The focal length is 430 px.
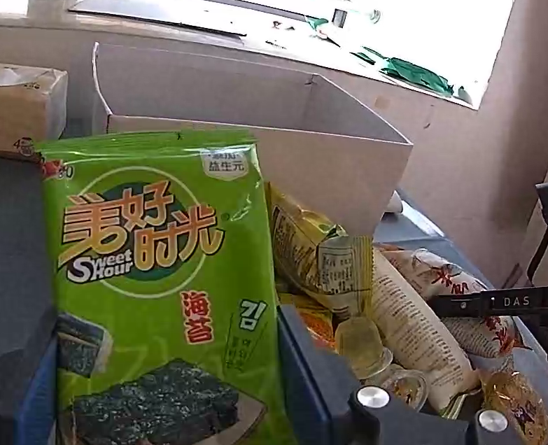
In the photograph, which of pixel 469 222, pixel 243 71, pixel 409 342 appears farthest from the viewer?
pixel 469 222

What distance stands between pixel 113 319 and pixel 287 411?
5.0 centimetres

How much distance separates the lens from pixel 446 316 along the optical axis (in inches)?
13.64

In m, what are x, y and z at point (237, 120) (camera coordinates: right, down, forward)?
(-0.043, -0.126, 0.523)

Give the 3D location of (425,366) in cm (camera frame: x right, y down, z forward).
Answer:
(11.7, 10.6, 29.5)

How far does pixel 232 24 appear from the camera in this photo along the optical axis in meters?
0.71

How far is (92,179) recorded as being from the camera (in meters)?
0.10

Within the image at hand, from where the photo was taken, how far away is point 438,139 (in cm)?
82.1

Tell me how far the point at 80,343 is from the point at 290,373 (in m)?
0.05

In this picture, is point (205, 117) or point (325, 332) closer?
point (325, 332)

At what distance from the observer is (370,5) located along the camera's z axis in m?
1.09

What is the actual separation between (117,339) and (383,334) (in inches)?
10.44

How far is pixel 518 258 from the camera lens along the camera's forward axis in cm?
98.0

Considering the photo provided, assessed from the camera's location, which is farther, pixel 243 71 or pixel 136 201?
pixel 243 71

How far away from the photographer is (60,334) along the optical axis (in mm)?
94

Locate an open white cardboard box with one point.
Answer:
(322, 130)

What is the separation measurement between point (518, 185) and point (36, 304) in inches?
45.89

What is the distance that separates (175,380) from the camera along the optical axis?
0.325 ft
